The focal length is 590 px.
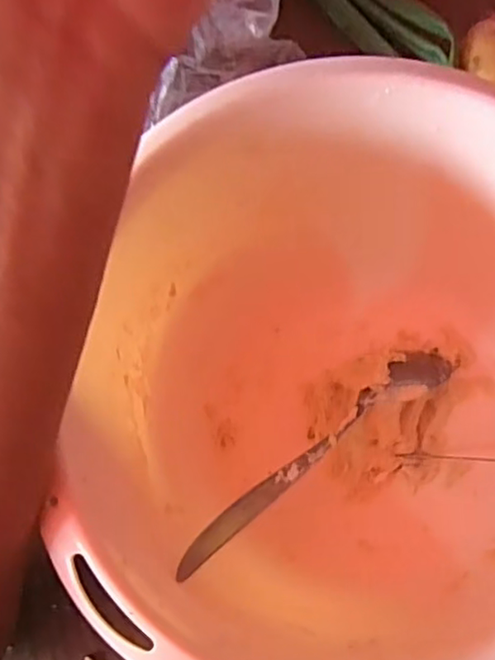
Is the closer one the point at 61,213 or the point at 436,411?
the point at 61,213

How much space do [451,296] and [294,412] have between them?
10.2 cm

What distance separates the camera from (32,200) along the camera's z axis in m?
0.145

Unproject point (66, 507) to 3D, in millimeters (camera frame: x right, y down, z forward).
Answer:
(-61, 62, 207)

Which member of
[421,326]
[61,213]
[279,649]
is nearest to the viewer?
[61,213]

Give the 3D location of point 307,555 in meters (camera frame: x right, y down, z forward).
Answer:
(0.029, 0.112, 0.278)

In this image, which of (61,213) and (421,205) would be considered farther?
(421,205)

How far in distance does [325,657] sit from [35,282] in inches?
6.45

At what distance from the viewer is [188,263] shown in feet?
0.930

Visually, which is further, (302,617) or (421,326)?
(421,326)

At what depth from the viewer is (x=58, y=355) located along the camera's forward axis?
179mm

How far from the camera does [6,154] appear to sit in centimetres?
14.0

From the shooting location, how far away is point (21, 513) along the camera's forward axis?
0.200 meters

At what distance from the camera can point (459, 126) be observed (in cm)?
25.7

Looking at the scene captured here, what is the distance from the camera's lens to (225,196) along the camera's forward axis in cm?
27.4

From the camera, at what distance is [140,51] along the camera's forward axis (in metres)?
0.144

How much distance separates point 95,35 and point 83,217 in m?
0.035

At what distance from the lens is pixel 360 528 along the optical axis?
0.286m

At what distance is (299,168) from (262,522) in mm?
160

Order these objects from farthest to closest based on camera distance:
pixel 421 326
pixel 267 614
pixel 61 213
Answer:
pixel 421 326 > pixel 267 614 > pixel 61 213

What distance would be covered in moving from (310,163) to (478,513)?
0.182 metres

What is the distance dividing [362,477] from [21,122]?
0.213 m

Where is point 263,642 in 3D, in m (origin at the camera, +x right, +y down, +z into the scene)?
(0.005, 0.120, 0.210)
